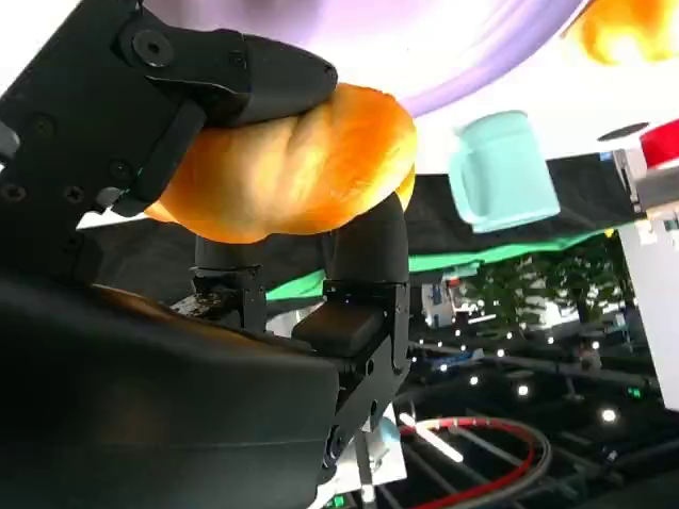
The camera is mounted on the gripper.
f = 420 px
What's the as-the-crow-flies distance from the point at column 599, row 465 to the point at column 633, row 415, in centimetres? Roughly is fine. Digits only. 81
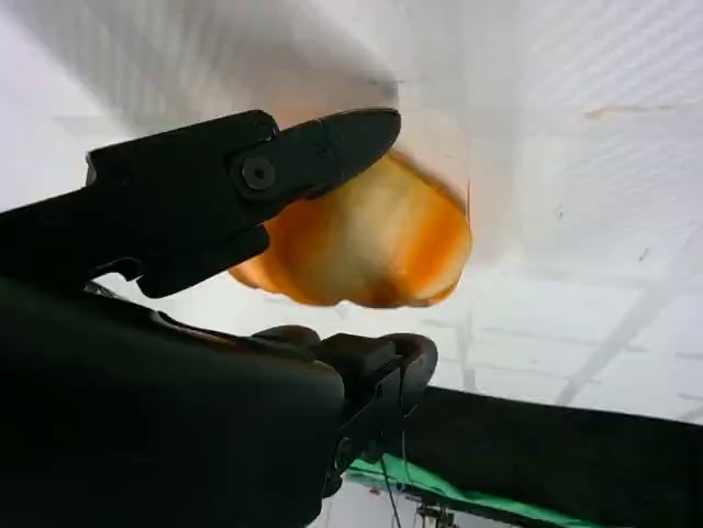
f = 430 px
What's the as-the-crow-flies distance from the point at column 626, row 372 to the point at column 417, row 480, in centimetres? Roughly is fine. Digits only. 53
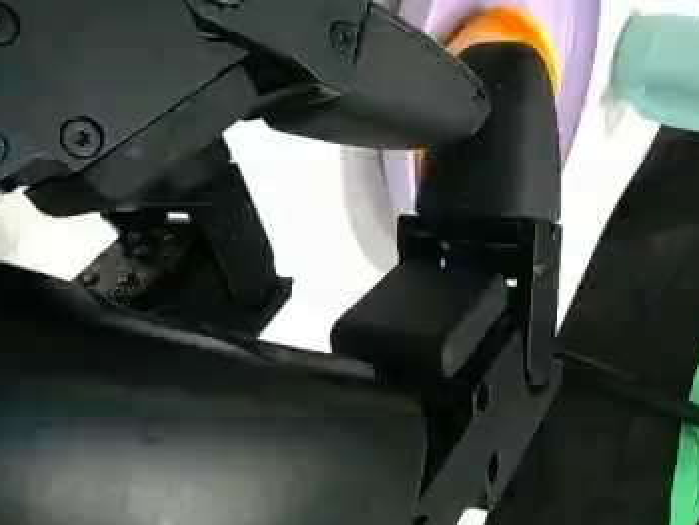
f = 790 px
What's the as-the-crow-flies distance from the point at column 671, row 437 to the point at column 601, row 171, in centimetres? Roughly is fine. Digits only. 39
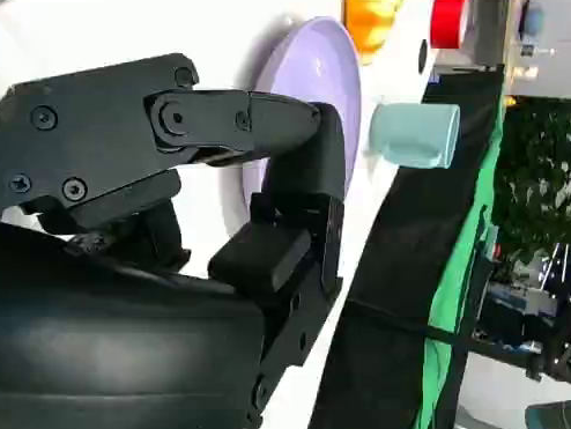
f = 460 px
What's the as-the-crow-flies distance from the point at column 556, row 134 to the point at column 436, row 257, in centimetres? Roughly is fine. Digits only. 339
